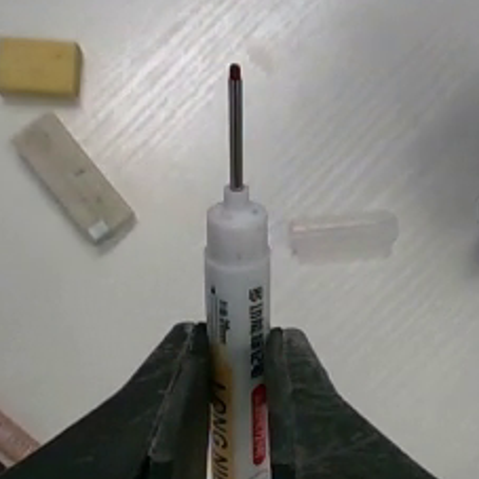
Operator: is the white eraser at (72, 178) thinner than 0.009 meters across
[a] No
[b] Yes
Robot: a
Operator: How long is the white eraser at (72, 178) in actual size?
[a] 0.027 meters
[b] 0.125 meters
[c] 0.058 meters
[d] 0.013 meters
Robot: c
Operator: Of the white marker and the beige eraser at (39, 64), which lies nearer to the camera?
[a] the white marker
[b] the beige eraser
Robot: a
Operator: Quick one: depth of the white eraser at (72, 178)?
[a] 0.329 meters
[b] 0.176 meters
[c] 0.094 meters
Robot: a
